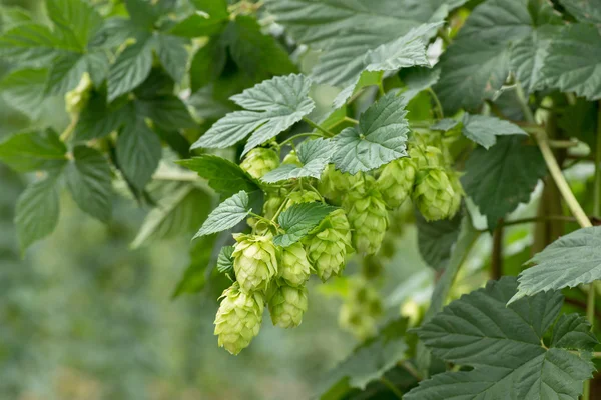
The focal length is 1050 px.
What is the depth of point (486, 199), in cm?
65.2
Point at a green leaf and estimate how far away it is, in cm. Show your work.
Location: (262, 114)
Endpoints: (192, 148), (310, 86)
Span in the image = sqrt((310 - 192)^2 + (148 - 86)^2) = 133 px
Physical span ≈ 7.0 cm
Depth = focal length * physical span / span in the image = 1050 * 7.0 / 133 = 55.3 cm
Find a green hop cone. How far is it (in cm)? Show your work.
Location: (367, 219)
Endpoints: (366, 177), (371, 253)
Span in the image = sqrt((371 - 366)^2 + (253 - 177)^2) = 76 px
Physical span ≈ 3.9 cm
Depth = focal length * physical span / span in the image = 1050 * 3.9 / 76 = 53.9 cm
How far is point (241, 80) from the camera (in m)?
0.740
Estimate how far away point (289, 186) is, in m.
0.540
